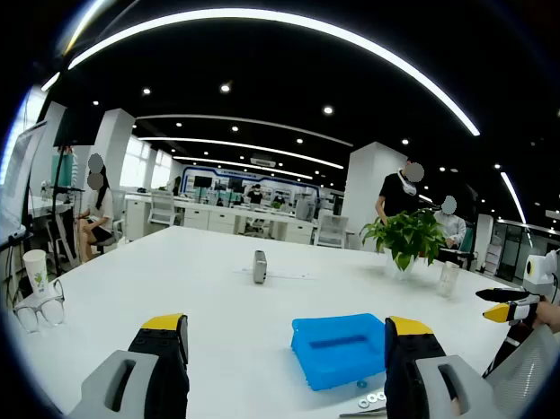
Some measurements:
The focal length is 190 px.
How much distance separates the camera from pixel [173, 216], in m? Its depth is about 2.452 m.
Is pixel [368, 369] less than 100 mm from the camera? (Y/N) N
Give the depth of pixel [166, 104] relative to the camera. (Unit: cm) It's roughly 277.8 cm from the lens.
